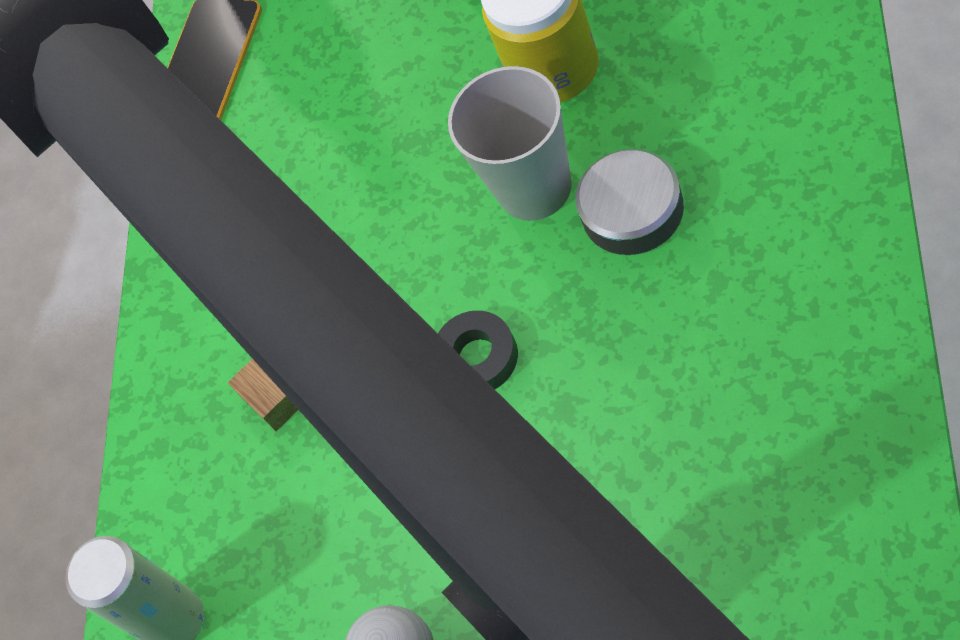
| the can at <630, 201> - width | 0.08 meters |
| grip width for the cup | 0.09 meters |
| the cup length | 0.13 meters |
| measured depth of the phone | 1.47 meters |
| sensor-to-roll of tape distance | 1.25 meters |
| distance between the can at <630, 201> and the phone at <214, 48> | 0.46 meters |
